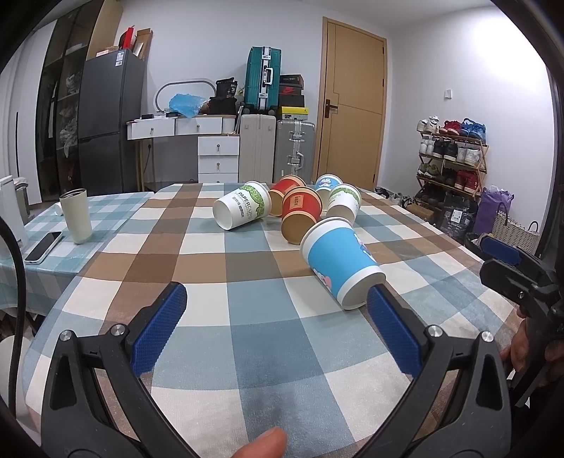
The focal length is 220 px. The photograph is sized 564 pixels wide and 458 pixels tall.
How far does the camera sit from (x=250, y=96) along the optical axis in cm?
160.3

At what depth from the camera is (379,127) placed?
2.369 metres

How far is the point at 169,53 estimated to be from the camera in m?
1.527

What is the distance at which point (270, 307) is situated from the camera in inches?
7.97

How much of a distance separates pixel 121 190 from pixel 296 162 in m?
1.576

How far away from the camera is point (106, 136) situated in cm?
131.2

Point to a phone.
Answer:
[42,246]

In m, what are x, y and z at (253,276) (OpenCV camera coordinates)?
(-0.027, 0.065, 0.248)

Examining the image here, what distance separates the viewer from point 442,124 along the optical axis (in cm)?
152.2

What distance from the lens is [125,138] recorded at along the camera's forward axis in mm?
1461

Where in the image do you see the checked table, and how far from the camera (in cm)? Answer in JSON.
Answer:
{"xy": [105, 282], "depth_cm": 19.4}

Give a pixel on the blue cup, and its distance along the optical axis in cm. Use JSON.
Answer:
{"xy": [340, 262], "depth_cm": 19.7}

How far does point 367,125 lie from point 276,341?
2.767m

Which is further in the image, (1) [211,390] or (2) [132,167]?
(2) [132,167]

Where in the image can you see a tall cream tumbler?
(75, 217)

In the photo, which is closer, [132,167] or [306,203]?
[306,203]

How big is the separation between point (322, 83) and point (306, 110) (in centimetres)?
62.2

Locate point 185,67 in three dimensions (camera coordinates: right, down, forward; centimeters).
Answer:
(-92.3, -156.1, 164.1)

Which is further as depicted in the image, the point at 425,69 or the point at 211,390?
the point at 425,69

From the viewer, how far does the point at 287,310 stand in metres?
0.200

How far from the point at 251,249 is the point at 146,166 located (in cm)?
213.9
